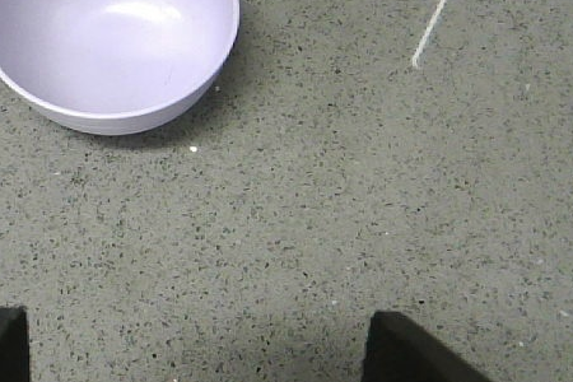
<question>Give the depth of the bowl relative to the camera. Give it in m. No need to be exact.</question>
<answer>0.37m</answer>
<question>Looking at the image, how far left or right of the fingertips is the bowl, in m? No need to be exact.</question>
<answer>left 0.05m</answer>
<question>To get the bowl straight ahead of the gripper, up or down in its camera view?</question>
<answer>up</answer>
